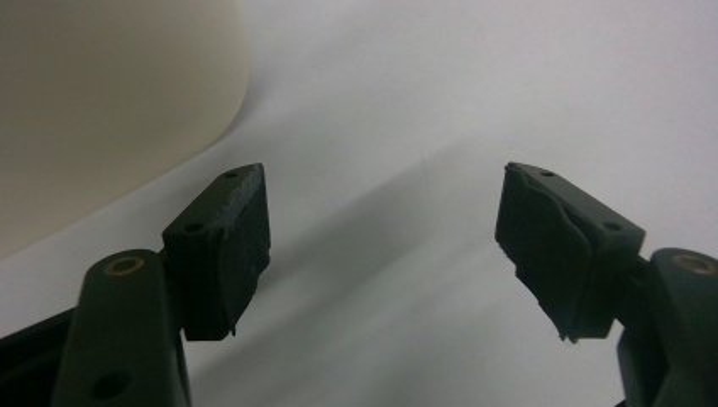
Estimate the camera's range to the point at (134, 94). Report lengths in metres.
0.125 m.
Compared with the point at (24, 314), is the point at (569, 104) closer to the camera? (yes/no)
No.
Using depth, how far is the point at (569, 104) from the point at (134, 94), in metres?
0.159 m.
What's the range from the camera to the point at (107, 139), in metres?
0.123 m.
